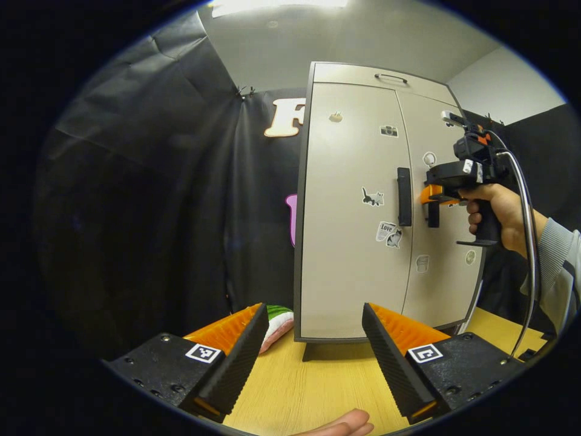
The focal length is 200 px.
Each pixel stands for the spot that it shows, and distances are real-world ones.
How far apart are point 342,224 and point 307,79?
112.7cm

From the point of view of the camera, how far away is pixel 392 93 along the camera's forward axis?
397 millimetres

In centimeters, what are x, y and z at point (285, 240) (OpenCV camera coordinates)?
(-2.1, 11.0, 84.5)

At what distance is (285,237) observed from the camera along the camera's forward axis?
0.85m

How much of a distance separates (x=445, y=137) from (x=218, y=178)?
0.87 m

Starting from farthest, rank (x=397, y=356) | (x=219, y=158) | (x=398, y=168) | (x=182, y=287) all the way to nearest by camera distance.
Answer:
(x=219, y=158)
(x=182, y=287)
(x=398, y=168)
(x=397, y=356)

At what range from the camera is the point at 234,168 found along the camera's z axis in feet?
2.92

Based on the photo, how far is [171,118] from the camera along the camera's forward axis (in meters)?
0.44

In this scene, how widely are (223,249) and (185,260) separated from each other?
275 mm

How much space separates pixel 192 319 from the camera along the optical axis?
0.58 metres

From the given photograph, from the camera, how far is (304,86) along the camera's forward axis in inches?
35.43

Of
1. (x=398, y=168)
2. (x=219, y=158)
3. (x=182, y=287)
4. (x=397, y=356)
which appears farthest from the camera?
(x=219, y=158)

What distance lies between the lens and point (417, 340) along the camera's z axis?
0.220 ft

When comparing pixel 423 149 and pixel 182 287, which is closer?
pixel 423 149

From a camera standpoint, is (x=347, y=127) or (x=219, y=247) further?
(x=219, y=247)

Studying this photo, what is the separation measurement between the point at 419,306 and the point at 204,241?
766 millimetres

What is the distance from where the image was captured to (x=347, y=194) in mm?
397

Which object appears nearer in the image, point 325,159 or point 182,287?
point 325,159

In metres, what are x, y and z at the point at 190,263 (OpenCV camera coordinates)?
(-0.371, 0.184, 0.624)

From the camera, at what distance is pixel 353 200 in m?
0.39

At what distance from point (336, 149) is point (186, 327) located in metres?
0.82

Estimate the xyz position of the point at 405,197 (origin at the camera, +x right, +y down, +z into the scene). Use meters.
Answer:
(0.234, -0.050, 0.346)

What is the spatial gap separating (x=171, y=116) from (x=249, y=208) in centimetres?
56.3
